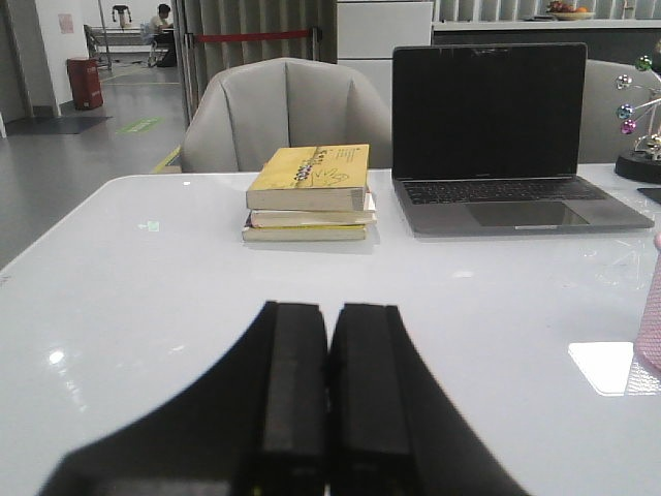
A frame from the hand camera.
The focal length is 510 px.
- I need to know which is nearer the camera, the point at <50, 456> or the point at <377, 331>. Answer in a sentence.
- Of the point at <50, 456> and the point at <377, 331>, the camera is closer to the point at <377, 331>.
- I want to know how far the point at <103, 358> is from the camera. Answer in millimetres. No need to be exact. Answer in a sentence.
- From where the picture was taken, the point at <103, 358> is about 421 millimeters away.
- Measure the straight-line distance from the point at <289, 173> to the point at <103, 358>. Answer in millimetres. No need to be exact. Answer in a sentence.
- Measured point to point, the point at <289, 173> and the point at <103, 358> are 340 millimeters apart.
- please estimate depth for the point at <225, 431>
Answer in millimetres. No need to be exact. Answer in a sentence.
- The point at <225, 431> has a depth from the camera of 71 millimeters.
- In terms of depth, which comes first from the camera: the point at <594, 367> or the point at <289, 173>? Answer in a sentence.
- The point at <594, 367> and the point at <289, 173> differ in depth, and the closer of them is the point at <594, 367>.
